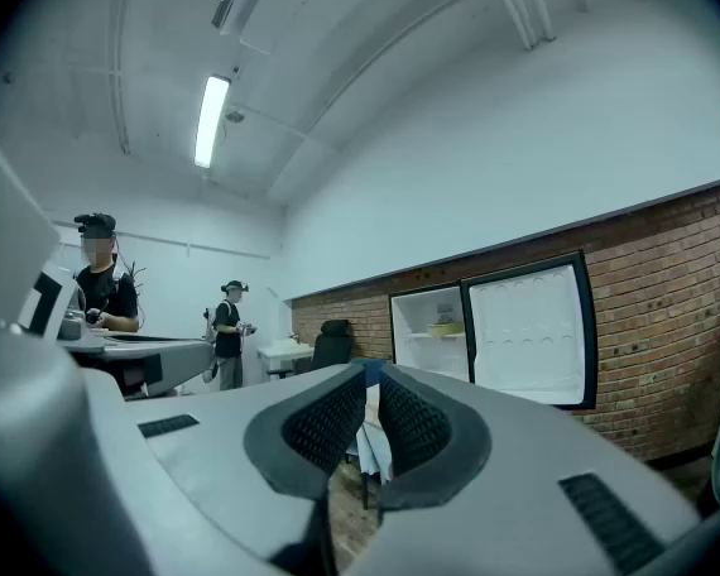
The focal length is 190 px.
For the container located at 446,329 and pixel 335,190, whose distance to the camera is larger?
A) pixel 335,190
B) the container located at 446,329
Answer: A) pixel 335,190
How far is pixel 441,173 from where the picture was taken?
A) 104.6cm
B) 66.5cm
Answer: A) 104.6cm
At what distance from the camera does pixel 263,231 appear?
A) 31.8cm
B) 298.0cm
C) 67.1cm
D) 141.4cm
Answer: B) 298.0cm
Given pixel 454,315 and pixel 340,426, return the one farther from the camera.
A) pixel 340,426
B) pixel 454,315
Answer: B) pixel 454,315
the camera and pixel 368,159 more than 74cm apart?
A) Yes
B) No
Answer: A) Yes
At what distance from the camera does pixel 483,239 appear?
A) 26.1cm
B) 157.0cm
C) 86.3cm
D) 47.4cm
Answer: C) 86.3cm
